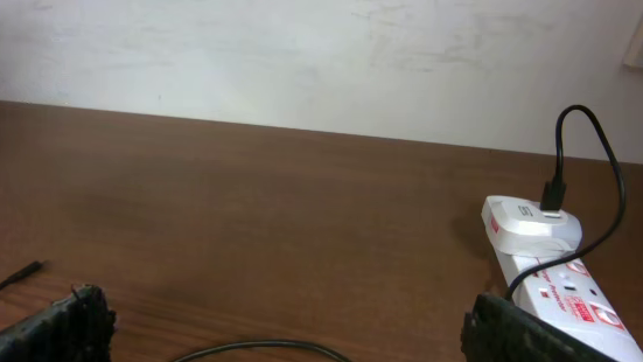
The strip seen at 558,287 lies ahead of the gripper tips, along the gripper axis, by 16.6 cm.
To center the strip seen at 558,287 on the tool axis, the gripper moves 21.4 cm right and 14.2 cm down.
